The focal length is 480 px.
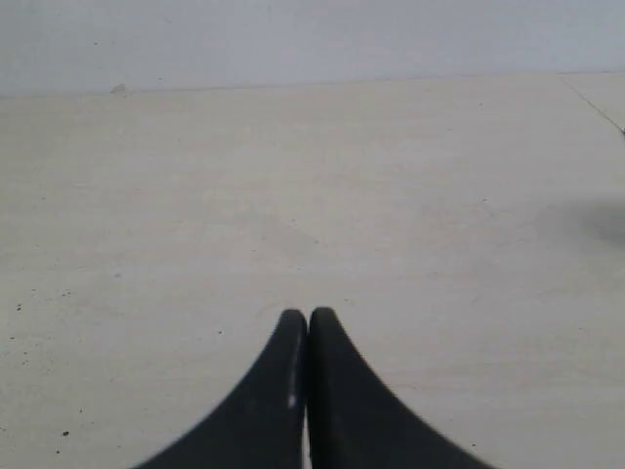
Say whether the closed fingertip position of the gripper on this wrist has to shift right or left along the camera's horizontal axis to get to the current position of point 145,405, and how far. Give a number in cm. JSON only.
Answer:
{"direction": "left", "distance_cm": 9.9}

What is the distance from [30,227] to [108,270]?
107 millimetres

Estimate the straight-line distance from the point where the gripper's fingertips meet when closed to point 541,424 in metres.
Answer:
0.221

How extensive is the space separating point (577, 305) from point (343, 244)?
0.177 m

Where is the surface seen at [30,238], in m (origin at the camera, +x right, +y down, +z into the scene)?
(-0.244, 0.021, 0.422)

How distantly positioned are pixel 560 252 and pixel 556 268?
21mm

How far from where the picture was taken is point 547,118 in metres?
0.576

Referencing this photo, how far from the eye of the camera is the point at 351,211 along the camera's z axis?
1.447 feet

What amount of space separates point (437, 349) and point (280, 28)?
46.1cm

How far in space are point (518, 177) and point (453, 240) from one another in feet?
0.415

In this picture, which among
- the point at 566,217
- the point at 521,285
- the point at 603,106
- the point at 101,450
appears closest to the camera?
the point at 101,450

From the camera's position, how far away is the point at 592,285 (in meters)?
0.360

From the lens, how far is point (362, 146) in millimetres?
537

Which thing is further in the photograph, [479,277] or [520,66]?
[520,66]

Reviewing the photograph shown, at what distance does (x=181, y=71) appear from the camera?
65.1cm

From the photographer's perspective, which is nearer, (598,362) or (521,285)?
(598,362)

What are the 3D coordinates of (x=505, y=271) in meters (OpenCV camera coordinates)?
(0.150, 0.043, 0.374)

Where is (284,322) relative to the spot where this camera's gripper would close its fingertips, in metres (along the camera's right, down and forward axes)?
(-0.005, -0.008, -0.013)

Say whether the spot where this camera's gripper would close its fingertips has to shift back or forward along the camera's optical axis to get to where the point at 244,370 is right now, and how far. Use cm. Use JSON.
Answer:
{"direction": "forward", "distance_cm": 18.9}

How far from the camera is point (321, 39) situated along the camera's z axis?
2.067 feet

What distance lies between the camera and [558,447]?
26.5 cm

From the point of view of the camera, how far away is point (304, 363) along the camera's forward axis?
92mm

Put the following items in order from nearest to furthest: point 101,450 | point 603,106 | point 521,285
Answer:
point 101,450 < point 521,285 < point 603,106

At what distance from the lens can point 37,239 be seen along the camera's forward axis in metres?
0.421

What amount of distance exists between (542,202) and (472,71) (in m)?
0.290

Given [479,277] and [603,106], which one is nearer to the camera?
[479,277]

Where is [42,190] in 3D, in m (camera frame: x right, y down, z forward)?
(-0.267, -0.025, 0.483)
